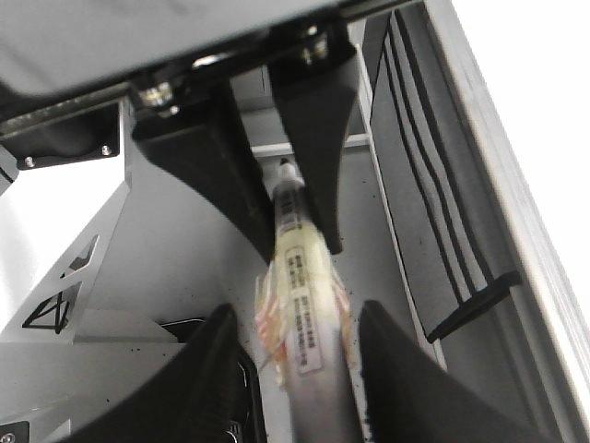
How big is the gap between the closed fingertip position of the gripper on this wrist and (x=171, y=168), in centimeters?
5.5

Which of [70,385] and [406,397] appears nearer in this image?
[406,397]

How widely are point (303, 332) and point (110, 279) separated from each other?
1.127 m

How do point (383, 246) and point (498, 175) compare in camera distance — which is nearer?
point (498, 175)

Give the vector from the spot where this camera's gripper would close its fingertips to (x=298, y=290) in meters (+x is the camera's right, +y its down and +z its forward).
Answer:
(-0.001, -0.011, 0.002)

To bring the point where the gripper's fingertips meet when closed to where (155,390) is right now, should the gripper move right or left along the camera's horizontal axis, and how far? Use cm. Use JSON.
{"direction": "left", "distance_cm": 2.4}

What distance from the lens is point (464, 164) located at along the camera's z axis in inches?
17.17

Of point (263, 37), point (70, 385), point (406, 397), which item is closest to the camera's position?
point (406, 397)

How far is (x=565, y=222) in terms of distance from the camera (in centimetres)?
27.3

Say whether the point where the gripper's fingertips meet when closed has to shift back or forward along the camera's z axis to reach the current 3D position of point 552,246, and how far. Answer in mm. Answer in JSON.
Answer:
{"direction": "forward", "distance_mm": 158}

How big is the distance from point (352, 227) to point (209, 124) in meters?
1.076

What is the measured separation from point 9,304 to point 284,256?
41.3 cm

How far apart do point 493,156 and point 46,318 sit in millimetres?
458

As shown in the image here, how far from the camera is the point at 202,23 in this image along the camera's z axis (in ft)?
0.297

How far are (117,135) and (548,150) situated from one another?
0.368 metres

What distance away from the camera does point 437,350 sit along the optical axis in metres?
0.618

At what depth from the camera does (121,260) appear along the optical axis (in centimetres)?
114.6

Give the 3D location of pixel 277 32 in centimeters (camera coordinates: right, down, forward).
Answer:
(-0.5, -4.0, 10.2)

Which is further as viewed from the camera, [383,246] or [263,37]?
[383,246]

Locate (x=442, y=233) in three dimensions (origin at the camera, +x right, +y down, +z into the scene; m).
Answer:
(0.159, 0.025, 0.500)

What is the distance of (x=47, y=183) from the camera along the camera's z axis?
435 mm

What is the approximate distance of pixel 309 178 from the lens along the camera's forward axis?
0.128 m

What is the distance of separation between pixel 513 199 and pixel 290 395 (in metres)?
0.245

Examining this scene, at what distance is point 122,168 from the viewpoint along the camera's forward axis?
1.417 feet

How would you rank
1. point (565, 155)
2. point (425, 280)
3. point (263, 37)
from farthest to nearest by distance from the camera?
point (425, 280), point (565, 155), point (263, 37)

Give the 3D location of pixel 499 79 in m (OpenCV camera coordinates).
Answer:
(0.142, -0.093, 0.323)

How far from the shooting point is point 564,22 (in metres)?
0.296
